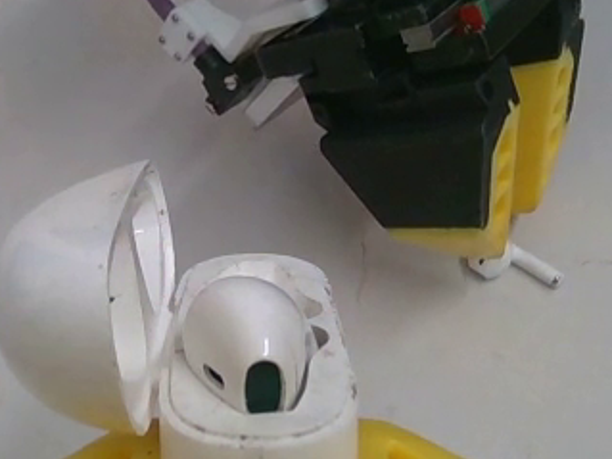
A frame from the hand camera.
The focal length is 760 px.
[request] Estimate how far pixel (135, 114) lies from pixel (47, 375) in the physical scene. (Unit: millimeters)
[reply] 313 mm
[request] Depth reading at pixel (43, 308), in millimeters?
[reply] 75 mm
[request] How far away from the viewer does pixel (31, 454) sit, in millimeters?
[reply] 259 mm
